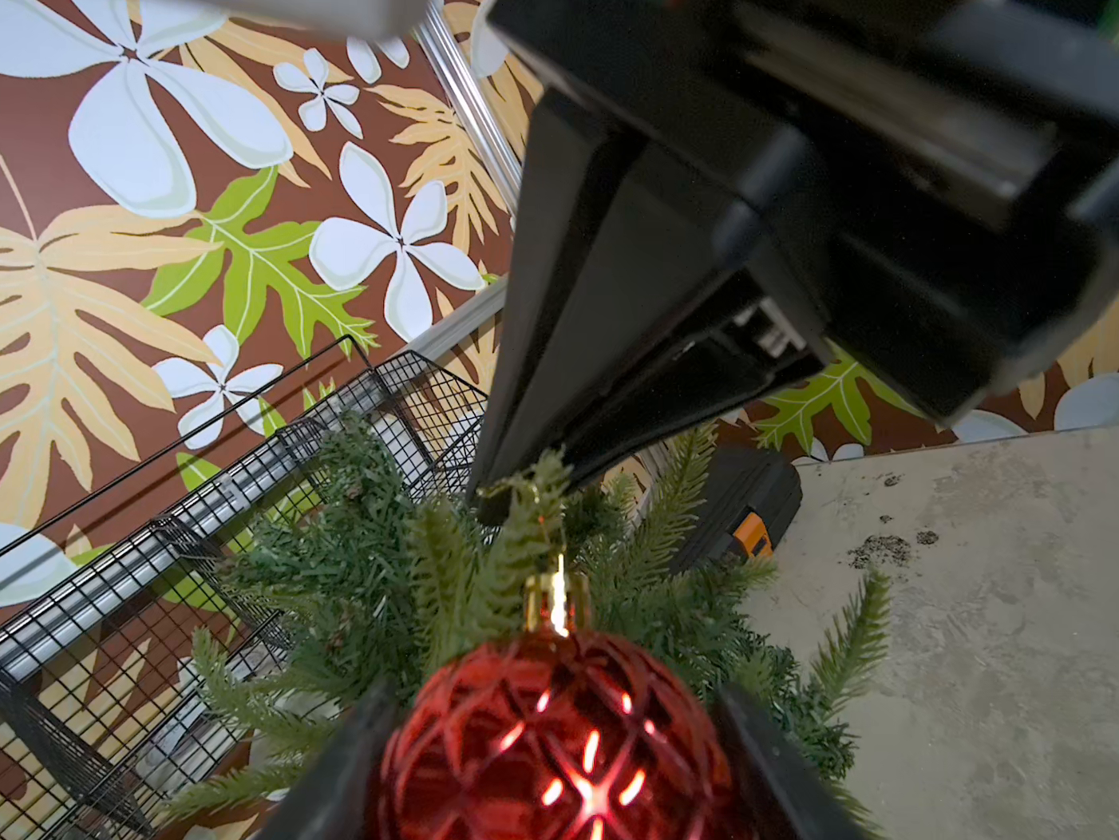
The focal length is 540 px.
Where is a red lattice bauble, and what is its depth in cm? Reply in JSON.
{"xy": [553, 781], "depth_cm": 6.4}
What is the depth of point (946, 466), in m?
0.59
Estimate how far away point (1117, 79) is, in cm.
4.8
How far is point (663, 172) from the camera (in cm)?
7.3
